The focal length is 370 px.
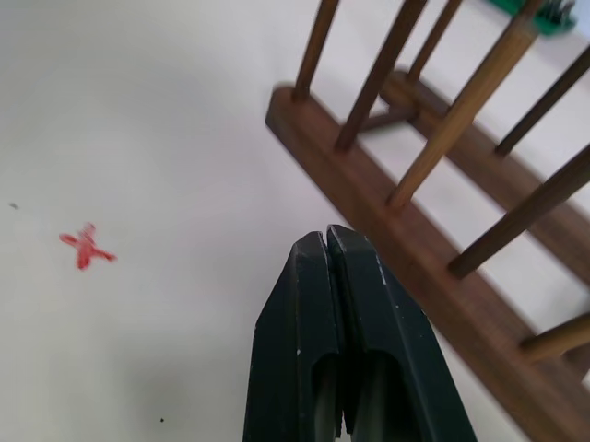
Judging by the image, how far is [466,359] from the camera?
0.505ft

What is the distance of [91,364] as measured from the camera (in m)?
0.117

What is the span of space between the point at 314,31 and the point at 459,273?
5.11 inches

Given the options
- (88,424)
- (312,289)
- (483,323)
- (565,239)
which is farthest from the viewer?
(565,239)

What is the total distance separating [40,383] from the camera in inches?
4.34

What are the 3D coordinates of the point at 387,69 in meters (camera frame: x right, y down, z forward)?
(0.041, -0.063, 0.152)

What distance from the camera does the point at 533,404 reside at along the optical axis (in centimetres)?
13.8

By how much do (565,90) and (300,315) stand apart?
0.223 meters

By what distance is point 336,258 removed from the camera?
78mm

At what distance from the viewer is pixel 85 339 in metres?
0.121

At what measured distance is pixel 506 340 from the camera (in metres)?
0.143

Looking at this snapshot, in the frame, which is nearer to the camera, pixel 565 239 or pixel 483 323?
pixel 483 323

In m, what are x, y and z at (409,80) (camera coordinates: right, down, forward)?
(0.085, -0.099, 0.256)

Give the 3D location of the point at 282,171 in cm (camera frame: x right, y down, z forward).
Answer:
(-0.4, -2.7, 19.9)

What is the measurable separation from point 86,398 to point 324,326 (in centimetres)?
9.2

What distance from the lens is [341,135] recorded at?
181mm

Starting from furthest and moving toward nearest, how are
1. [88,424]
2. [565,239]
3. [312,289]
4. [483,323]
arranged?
1. [565,239]
2. [483,323]
3. [88,424]
4. [312,289]

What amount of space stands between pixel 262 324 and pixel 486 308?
12.3 cm

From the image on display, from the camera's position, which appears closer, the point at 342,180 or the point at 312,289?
the point at 312,289

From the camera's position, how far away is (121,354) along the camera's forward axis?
120 millimetres

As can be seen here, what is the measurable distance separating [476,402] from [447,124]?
11.1cm

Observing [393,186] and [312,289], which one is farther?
[393,186]

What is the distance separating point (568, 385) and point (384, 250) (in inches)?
3.36
